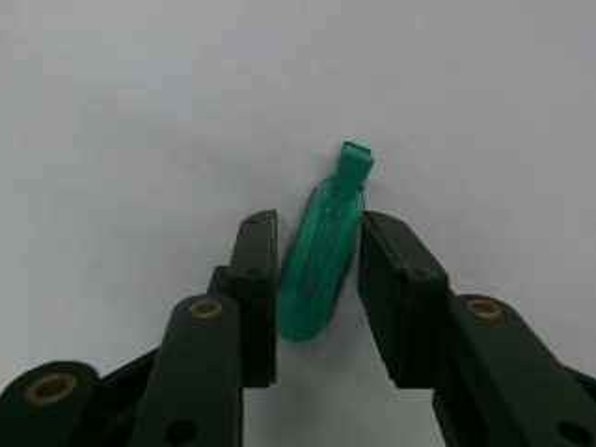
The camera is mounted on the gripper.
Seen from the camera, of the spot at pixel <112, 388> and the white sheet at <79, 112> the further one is the white sheet at <79, 112>.
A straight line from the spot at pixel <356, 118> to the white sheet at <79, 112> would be 8 centimetres long.
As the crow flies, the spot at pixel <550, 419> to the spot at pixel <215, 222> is 9 centimetres.
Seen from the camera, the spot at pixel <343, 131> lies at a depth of 11 centimetres.
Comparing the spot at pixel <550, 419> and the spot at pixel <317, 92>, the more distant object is the spot at pixel <317, 92>.
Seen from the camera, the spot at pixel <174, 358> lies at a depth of 6 centimetres.
